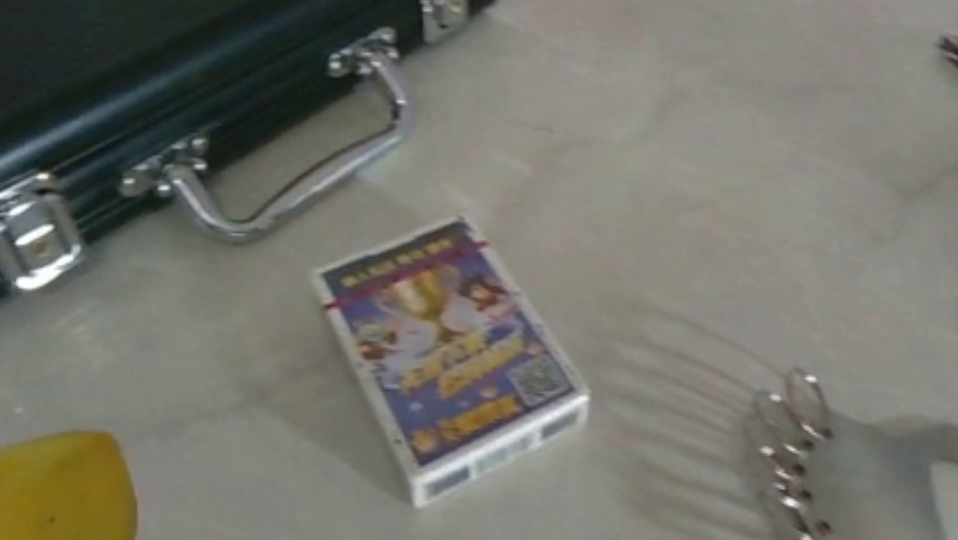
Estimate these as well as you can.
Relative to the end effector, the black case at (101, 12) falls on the left.
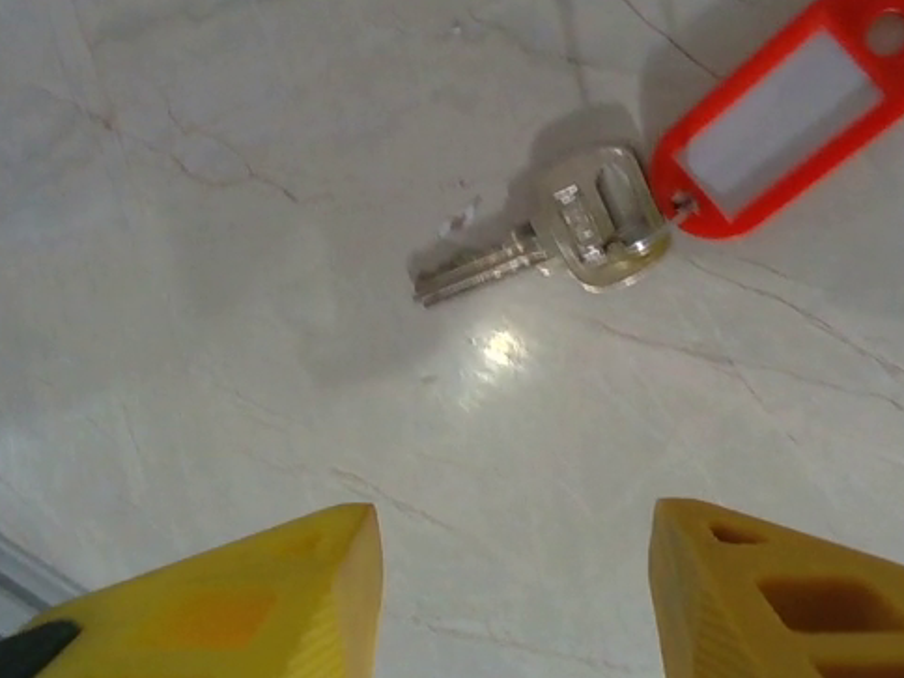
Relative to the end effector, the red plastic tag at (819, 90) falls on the right.
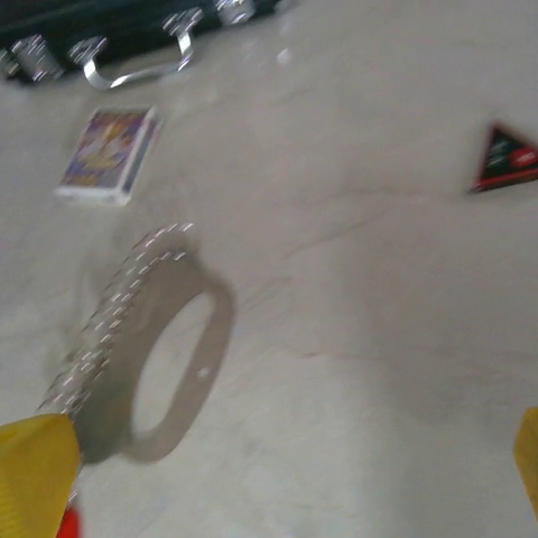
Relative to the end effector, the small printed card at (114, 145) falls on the left.
